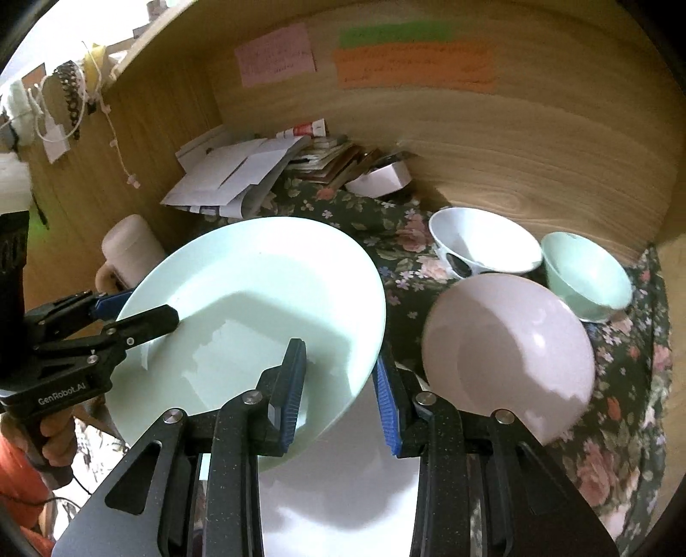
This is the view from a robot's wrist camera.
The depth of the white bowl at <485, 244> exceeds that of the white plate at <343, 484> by 15.3 cm.
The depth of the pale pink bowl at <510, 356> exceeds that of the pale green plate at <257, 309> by 5.0 cm.
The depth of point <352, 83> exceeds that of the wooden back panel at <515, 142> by 4.5 cm.
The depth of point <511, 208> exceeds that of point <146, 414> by 19.1 cm.
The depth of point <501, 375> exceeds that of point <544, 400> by 3.8 cm.
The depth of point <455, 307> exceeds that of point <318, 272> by 6.5 cm.
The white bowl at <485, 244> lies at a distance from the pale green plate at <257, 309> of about 30.5 cm.
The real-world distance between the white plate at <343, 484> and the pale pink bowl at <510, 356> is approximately 18.4 cm.
